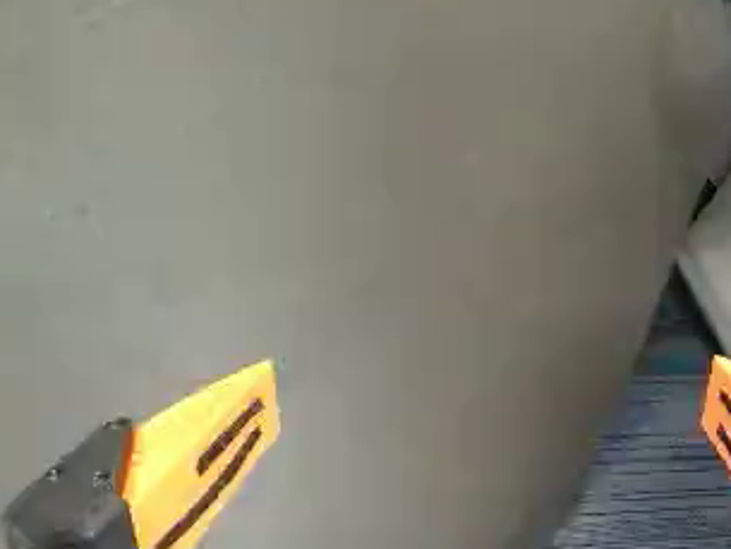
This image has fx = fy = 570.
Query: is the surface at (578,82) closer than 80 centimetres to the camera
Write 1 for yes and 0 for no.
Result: 1
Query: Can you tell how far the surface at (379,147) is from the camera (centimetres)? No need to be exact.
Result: 32 centimetres
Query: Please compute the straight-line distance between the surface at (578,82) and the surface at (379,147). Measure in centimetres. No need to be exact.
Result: 16 centimetres
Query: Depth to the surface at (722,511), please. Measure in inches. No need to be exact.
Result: 41 inches
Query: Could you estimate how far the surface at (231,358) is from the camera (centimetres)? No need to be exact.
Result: 36 centimetres
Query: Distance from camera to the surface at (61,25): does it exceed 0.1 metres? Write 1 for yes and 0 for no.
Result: 1
